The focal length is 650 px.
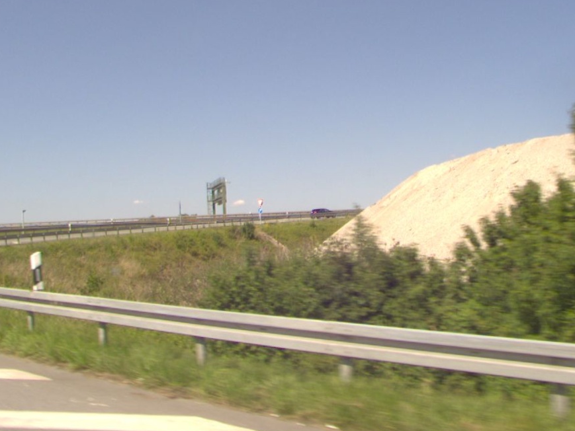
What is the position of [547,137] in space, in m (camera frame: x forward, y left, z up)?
(36.95, -15.06, 4.29)

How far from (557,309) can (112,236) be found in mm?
59373

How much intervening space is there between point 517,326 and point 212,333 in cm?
376

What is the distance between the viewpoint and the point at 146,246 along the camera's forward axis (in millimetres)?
64719

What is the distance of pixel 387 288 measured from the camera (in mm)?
9243

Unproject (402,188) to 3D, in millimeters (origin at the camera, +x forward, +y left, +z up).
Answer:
(46286, -8335, 1812)

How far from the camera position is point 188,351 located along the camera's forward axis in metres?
9.28

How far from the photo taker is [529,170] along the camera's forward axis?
115ft

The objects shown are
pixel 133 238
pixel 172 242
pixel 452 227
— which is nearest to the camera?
pixel 452 227

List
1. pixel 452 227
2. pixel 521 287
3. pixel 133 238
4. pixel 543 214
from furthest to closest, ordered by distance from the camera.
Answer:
pixel 133 238, pixel 452 227, pixel 543 214, pixel 521 287

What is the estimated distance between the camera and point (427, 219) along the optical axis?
123 feet

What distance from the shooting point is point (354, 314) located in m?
8.75

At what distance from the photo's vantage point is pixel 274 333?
6682mm

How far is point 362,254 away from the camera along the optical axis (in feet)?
31.6

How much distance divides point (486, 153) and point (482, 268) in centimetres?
3224

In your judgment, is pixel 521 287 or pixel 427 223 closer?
pixel 521 287

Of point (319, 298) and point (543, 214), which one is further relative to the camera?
point (543, 214)

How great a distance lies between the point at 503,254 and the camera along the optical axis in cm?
962

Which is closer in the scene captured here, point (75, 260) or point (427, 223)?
point (427, 223)

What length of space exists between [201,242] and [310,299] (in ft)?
198

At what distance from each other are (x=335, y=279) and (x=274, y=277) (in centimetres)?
171

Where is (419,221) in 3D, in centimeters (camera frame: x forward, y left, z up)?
(3814, -784, -37)

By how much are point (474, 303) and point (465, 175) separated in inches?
1296
